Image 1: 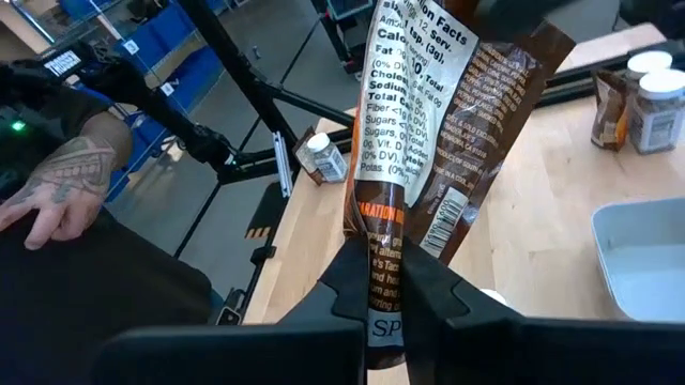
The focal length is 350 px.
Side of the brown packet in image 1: right.
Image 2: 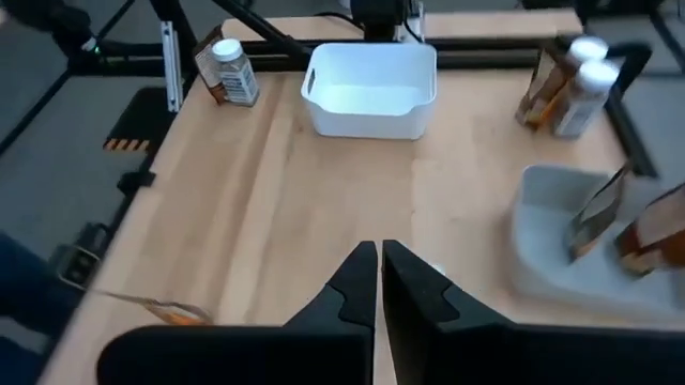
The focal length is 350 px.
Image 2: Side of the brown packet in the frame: left.
